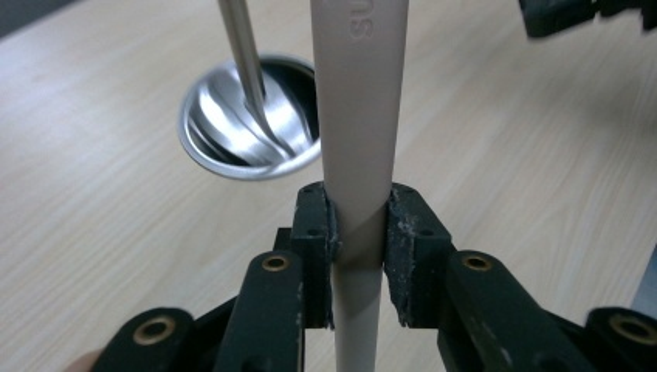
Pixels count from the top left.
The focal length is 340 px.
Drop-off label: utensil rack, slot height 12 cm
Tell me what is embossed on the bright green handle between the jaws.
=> The handle is pale beige, not green, and has embossed letters that look like "SU".
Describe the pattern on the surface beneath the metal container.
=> It has a pale wood-grain pattern of fine streaks.
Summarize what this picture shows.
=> A black gripper holds a long pale beige handle above a light wood-look surface, with a shiny metal container holding a metal utensil nearby.
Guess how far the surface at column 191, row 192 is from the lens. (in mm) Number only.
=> 266
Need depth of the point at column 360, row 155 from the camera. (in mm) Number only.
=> 80
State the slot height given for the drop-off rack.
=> 12 cm
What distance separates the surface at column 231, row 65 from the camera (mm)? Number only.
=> 329
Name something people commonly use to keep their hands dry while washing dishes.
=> Rubber gloves
